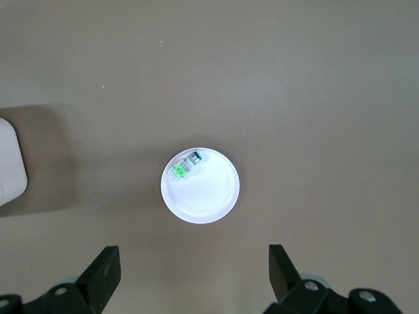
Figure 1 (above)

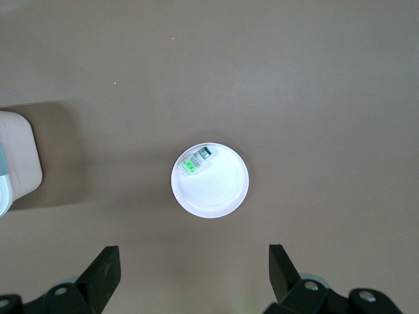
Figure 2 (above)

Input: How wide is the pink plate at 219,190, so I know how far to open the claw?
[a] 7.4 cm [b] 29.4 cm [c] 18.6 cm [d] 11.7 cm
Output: c
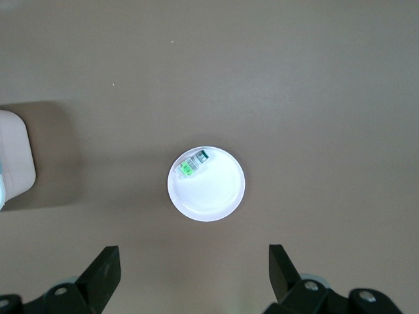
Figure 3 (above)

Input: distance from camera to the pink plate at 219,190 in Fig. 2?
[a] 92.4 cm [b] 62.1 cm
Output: b
